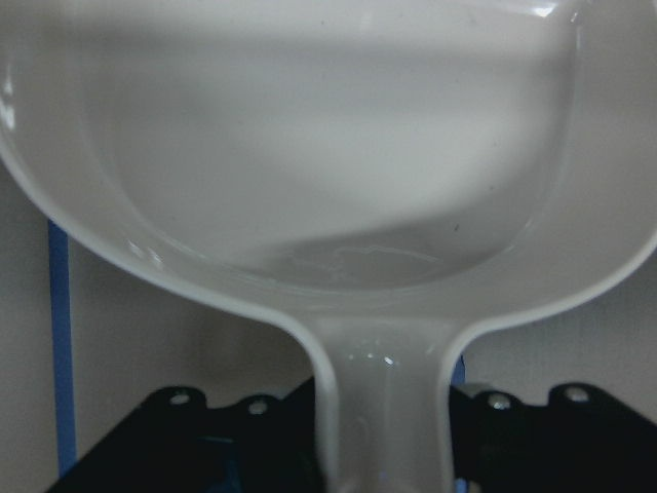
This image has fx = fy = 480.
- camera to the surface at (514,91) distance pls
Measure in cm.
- Looks like 20.6 centimeters.
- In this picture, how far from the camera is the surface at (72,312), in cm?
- Maybe 26.9 centimeters.
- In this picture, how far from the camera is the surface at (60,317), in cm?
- It's 26.8 centimeters away.
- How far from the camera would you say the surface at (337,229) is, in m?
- It's 0.194 meters away.
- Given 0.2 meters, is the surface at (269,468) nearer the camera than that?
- Yes.
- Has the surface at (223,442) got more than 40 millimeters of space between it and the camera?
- Yes.
